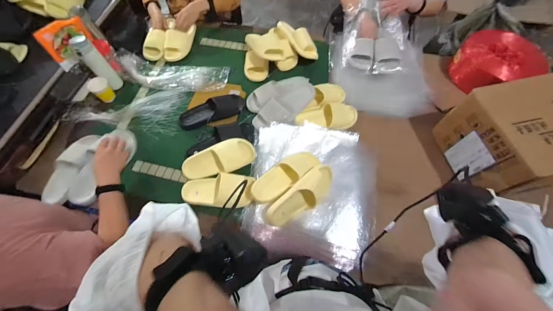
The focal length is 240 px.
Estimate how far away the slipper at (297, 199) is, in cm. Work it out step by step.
Opposite edges: (267, 224), (331, 169)
Actual size across the line of sight ≈ 25.9 cm
Size in the image = √((331 - 267)² + (224 - 169)²) = 84 px
Distance = focal length · actual size / size in the image = 240 · 25.9 / 84 = 74.0 cm
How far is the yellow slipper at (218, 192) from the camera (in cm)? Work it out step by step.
Opposite edges: (181, 189), (250, 193)
Actual size across the line of sight ≈ 23.0 cm
Size in the image = √((250 - 181)² + (193 - 189)²) = 69 px
Distance = focal length · actual size / size in the image = 240 · 23.0 / 69 = 80.0 cm
